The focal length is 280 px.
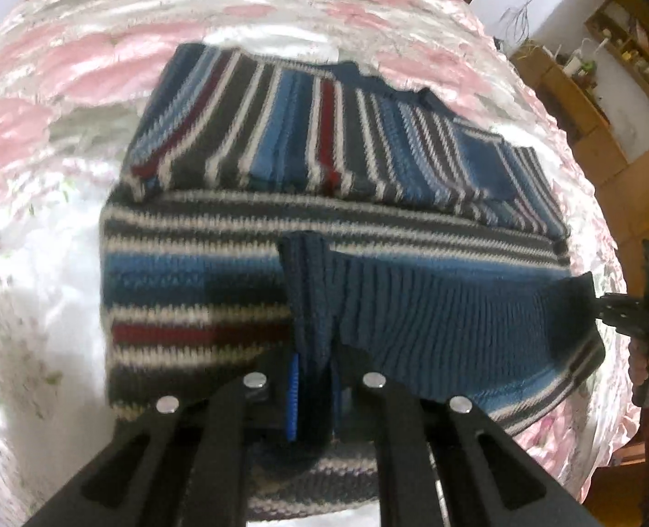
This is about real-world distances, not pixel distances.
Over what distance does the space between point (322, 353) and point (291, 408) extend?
30 mm

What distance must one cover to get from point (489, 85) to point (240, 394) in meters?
0.73

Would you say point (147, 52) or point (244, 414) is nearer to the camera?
point (244, 414)

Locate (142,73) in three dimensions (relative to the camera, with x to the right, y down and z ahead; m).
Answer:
(-0.163, -0.174, 0.170)

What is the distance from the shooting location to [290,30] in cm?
27.7

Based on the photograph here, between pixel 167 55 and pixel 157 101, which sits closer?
pixel 157 101

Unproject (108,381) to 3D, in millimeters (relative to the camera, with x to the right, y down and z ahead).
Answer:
(-102, 57, 96)

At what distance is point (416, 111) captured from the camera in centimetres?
29.4

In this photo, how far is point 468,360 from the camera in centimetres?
18.4

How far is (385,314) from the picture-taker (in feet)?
0.57

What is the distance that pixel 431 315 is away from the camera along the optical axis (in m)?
0.19

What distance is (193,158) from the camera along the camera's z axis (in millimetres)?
155

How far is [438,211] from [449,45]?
623 millimetres

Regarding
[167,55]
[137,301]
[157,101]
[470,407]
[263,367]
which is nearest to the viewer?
[470,407]

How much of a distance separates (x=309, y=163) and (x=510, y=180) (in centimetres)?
30.3

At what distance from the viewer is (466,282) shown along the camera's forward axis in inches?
8.48

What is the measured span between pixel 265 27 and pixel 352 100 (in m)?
0.17

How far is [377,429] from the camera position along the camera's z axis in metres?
0.07

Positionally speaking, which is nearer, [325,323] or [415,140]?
[325,323]

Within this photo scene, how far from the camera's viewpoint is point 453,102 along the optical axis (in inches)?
14.16

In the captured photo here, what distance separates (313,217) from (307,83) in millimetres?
157

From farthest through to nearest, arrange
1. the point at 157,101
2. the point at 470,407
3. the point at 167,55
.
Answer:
1. the point at 167,55
2. the point at 157,101
3. the point at 470,407

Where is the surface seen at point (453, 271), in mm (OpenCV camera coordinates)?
(106, 7, 213)
